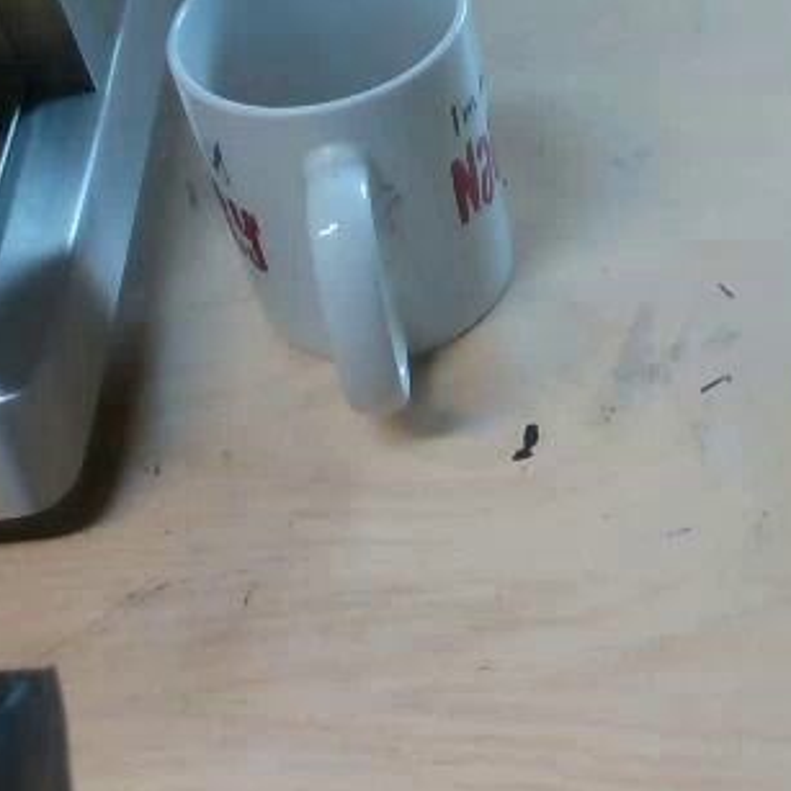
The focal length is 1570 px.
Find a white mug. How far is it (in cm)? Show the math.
Location: (325, 65)
Edge pixels: (224, 212), (486, 125)
Size in the image = √((486 − 224)² + (212 − 125)²) = 276 px
Actual size ≈ 7.6 cm
Distance from the camera = focal length × actual size ÷ size in the image = 1570 × 7.6 ÷ 276 = 43.2 cm
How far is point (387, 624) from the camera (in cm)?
40.4
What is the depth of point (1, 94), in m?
0.479
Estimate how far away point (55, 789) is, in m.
0.105
